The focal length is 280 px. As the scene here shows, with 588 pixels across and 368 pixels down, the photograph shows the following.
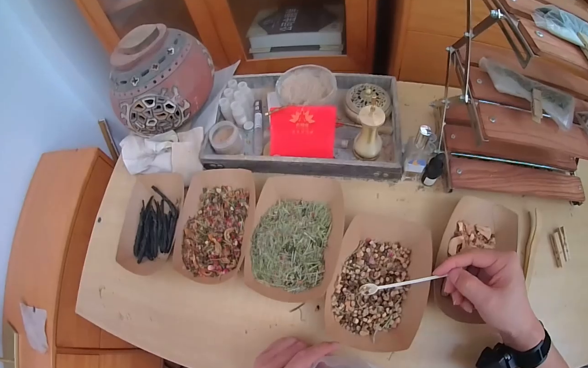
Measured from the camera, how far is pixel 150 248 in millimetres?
405

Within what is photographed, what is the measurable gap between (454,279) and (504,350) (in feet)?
0.402

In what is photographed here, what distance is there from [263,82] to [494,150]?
421mm

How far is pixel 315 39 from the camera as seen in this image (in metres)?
0.676

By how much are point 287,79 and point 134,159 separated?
31.8 cm

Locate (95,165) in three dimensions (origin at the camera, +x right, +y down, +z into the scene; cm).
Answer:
(-57.9, -5.3, 66.6)

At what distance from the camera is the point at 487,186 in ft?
1.106

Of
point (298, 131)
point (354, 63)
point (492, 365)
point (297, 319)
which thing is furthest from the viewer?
point (354, 63)

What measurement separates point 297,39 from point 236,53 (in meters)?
0.169

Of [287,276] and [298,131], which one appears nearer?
[287,276]

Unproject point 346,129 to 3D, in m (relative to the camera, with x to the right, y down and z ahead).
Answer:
(0.084, -0.089, 0.447)

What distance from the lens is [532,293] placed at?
274mm

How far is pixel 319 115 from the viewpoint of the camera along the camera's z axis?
0.399 metres

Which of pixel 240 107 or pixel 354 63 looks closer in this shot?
pixel 240 107

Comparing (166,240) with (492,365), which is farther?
(166,240)

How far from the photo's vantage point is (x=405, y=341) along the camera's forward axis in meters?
0.269

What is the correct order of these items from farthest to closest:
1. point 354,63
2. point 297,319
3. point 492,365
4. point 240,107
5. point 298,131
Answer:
1. point 354,63
2. point 240,107
3. point 298,131
4. point 297,319
5. point 492,365

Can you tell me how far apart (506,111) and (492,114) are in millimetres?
24

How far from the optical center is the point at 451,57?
1.069ft

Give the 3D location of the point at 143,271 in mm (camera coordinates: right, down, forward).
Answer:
(-244, 138, 391)

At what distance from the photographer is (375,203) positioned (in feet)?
1.274

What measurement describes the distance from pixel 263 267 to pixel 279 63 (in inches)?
21.81

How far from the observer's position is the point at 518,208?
13.20 inches
